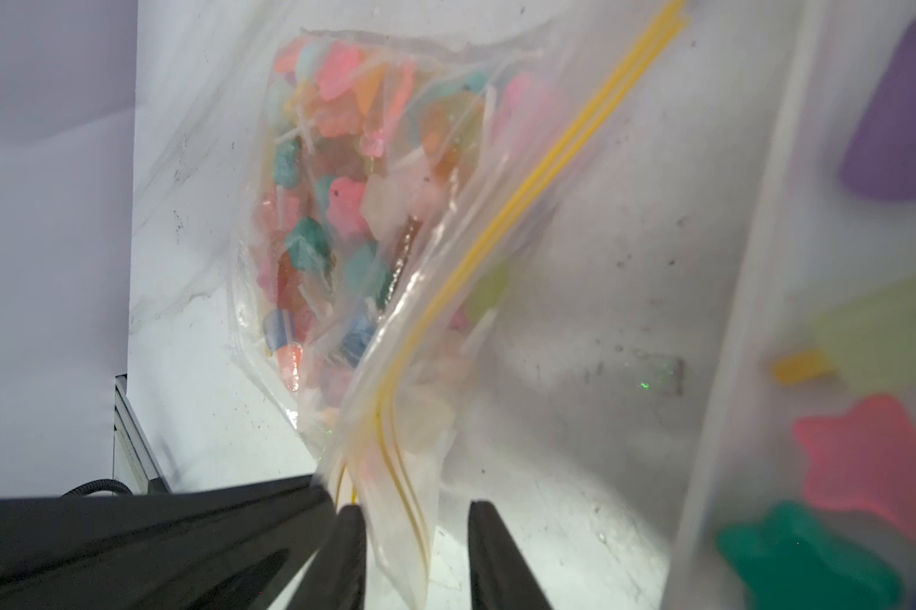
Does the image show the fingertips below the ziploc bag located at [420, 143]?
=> Yes.
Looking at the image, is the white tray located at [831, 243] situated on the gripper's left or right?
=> The white tray located at [831, 243]? right.
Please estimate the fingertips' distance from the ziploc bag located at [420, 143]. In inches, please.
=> Something like 4.2 inches.
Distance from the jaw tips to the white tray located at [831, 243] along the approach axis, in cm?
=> 0.9 centimetres more.
